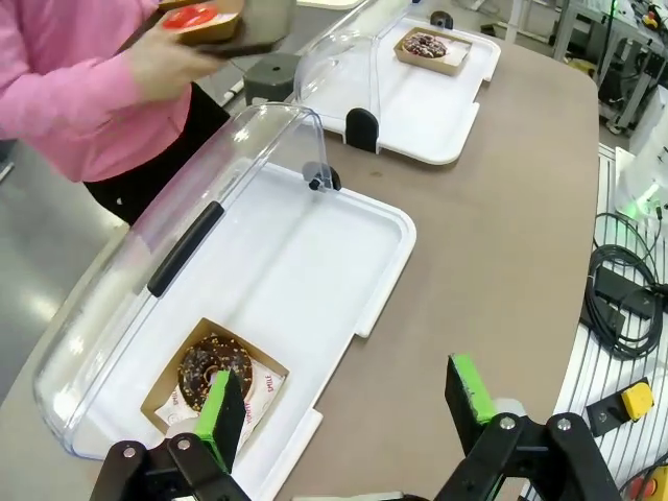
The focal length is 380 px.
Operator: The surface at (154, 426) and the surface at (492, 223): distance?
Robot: approximately 20.5 in
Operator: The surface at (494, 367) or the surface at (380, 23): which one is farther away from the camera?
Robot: the surface at (380, 23)
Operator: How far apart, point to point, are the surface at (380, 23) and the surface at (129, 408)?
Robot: approximately 25.2 in
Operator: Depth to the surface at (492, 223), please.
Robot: approximately 20.3 in
